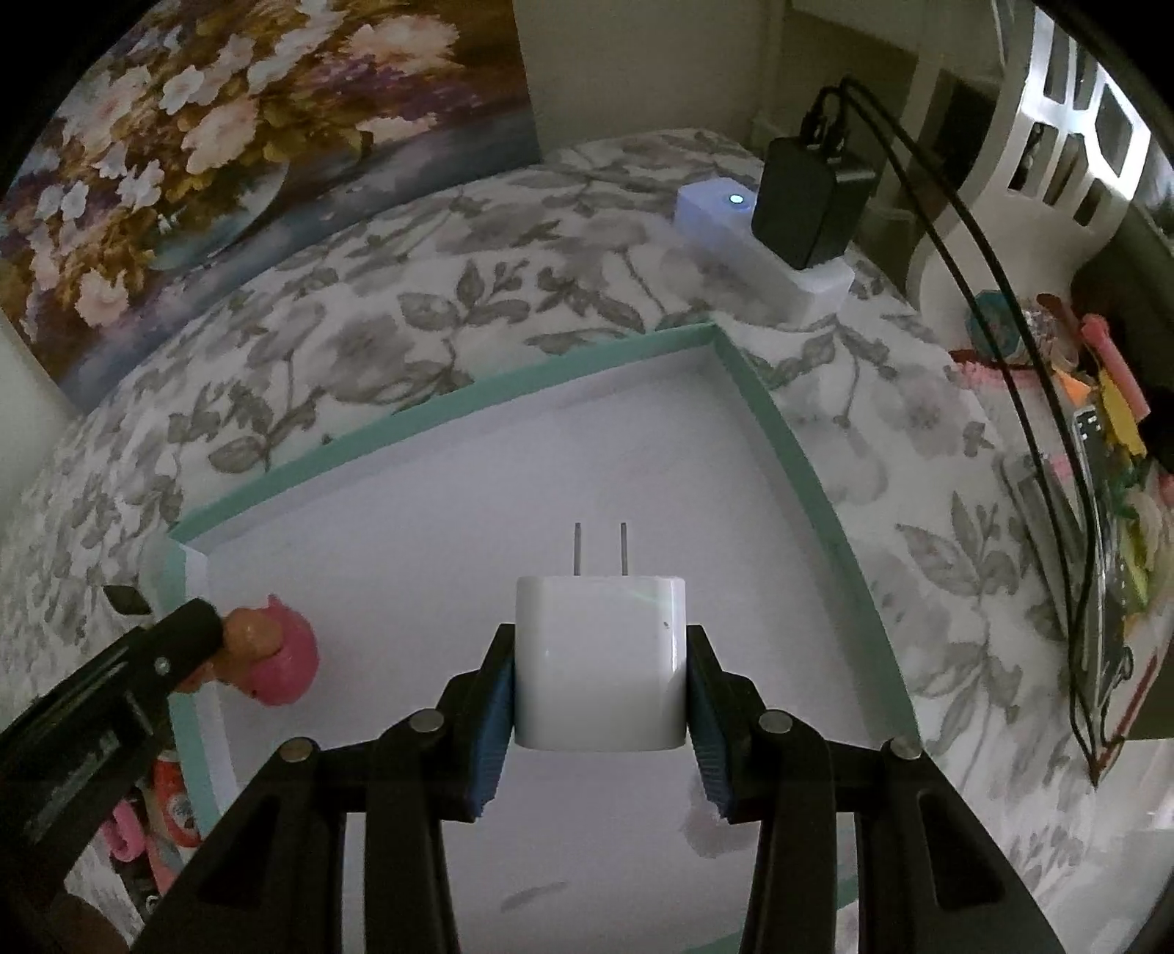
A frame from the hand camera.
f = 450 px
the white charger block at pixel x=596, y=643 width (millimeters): 39
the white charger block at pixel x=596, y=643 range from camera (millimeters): 97
